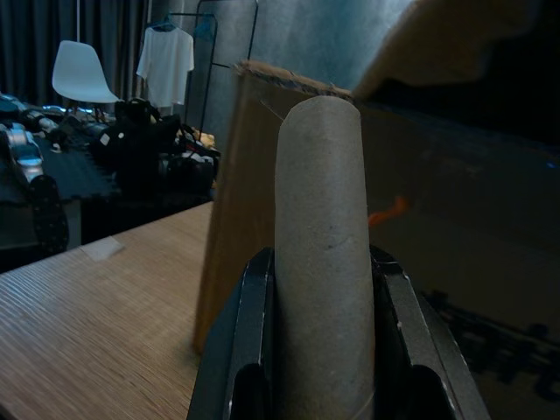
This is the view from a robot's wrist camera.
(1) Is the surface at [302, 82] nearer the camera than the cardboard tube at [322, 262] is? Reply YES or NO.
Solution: NO
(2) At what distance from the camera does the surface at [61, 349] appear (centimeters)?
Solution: ~22.8 cm
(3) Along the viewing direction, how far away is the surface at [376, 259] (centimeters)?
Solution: ~8.7 cm
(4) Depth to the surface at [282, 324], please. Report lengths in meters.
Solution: ~0.076 m
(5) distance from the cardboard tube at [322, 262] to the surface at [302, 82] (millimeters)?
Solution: ~131 mm
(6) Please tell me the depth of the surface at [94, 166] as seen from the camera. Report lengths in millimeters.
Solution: ~920 mm
